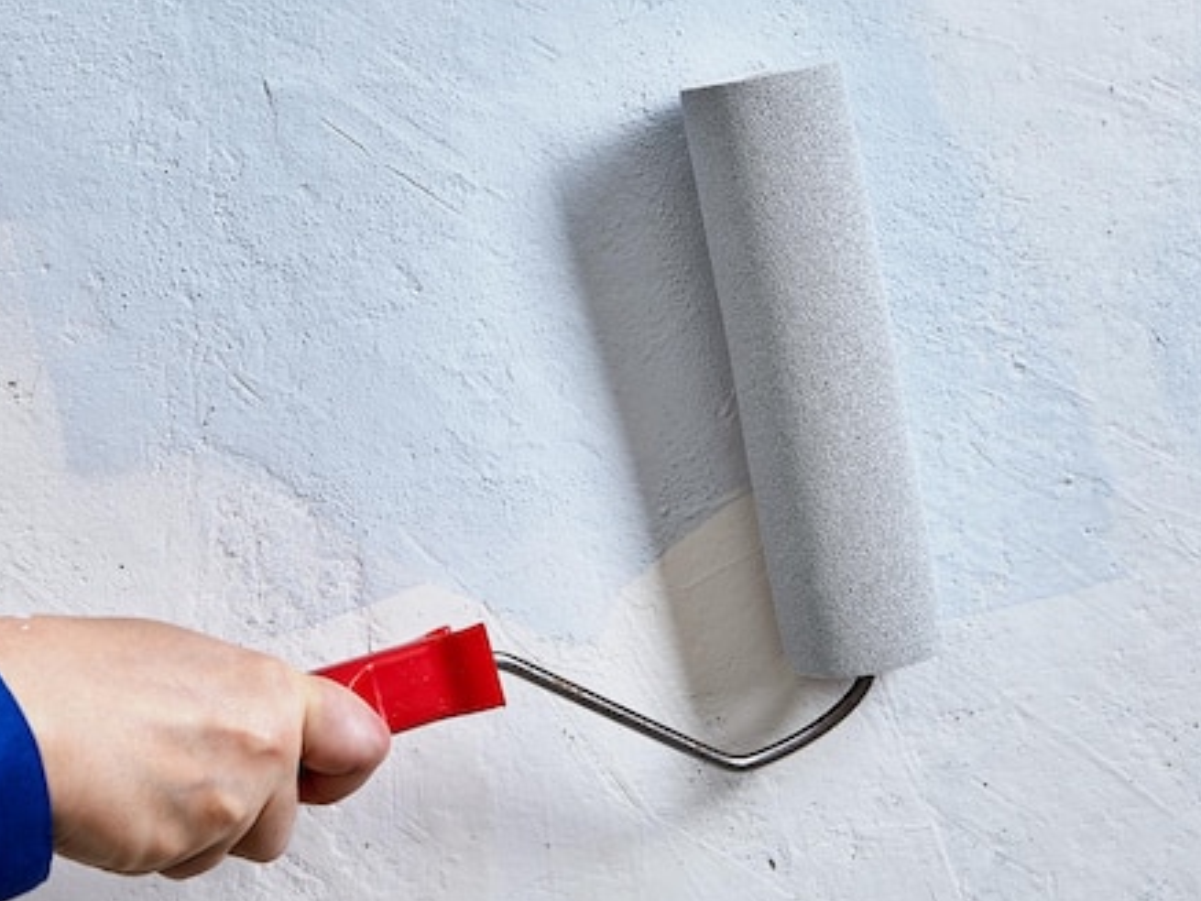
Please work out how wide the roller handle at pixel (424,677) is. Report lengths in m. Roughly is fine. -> about 0.03 meters
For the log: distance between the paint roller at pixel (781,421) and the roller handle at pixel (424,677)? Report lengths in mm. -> about 145 millimeters
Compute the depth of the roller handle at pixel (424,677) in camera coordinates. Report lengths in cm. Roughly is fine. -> about 80 centimeters
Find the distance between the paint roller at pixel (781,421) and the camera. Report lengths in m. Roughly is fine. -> about 0.84 meters
